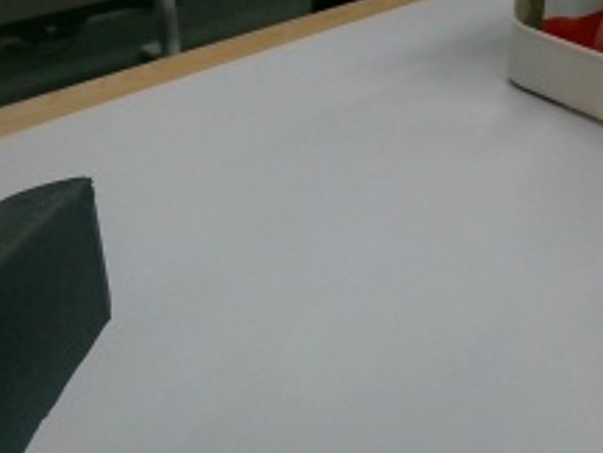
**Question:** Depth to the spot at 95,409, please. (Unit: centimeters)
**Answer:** The spot at 95,409 sits about 22.9 cm away.

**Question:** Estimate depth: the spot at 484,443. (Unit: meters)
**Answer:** Roughly 0.219 m from the viewpoint.

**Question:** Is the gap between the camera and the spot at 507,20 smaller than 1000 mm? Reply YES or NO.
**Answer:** YES

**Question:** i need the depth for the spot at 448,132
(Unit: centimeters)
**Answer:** Somewhere near 39.8 cm.

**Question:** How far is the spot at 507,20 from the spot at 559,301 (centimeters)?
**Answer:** They're about 38.5 cm apart.

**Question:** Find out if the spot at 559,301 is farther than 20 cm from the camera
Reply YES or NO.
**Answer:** YES

